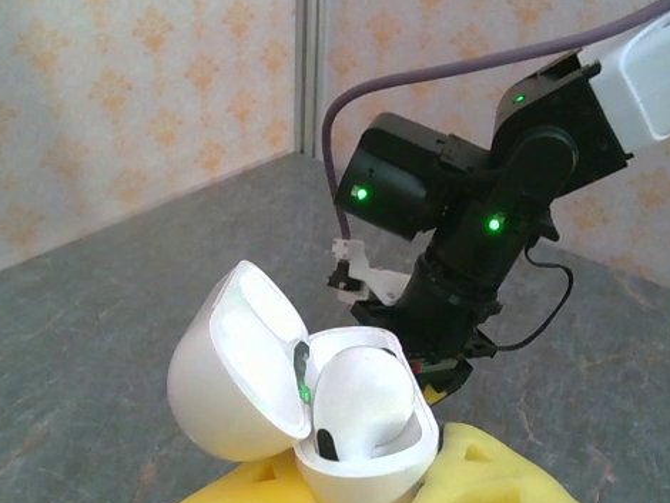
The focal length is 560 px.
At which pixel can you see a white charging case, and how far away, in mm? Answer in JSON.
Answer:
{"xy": [362, 488], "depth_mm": 72}

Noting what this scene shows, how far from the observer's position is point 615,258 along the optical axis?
75.1 cm

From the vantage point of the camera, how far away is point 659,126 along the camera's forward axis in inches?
11.10

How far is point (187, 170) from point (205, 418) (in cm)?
78.8

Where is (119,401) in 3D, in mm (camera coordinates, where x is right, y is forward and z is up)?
(-183, 481, -127)

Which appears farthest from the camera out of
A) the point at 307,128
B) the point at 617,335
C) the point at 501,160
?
the point at 307,128

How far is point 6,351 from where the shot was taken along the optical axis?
52.6cm

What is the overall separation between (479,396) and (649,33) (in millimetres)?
334

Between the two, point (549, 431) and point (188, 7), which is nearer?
point (549, 431)

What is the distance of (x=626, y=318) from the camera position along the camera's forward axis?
0.613 metres

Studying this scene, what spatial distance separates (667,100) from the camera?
0.905 ft

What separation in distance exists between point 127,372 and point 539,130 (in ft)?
1.328

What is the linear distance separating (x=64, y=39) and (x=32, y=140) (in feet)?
0.380

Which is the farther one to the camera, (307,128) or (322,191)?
(307,128)

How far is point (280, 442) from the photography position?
0.239 ft

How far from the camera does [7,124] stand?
1.987ft

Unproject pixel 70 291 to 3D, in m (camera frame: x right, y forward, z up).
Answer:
(-0.282, 0.608, -0.043)

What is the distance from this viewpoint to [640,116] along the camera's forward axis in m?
0.280
